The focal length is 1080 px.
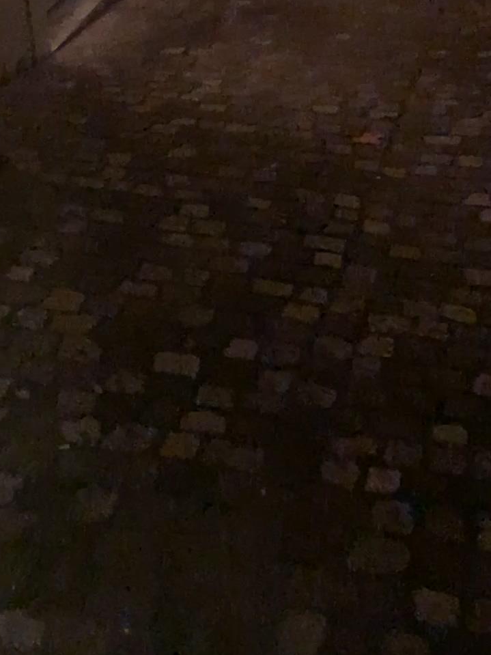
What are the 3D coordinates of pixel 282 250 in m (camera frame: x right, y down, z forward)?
(0.10, -0.20, 2.81)

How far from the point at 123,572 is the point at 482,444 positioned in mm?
758

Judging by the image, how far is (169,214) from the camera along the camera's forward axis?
2.98 metres

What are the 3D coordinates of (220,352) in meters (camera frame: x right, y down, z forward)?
(-0.05, 0.05, 2.34)

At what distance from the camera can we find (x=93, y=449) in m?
2.00

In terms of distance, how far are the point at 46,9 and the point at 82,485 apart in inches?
118

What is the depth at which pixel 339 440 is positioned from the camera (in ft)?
6.83

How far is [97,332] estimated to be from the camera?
238cm

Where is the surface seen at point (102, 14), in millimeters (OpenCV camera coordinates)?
(-659, -1446, 4932)

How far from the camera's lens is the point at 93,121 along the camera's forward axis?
364 cm

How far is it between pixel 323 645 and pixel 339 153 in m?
2.13

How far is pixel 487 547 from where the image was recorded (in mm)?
1830

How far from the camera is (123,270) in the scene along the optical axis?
2.66 metres

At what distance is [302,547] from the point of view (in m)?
1.81

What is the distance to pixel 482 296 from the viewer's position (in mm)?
2618

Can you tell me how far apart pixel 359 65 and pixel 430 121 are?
704 mm
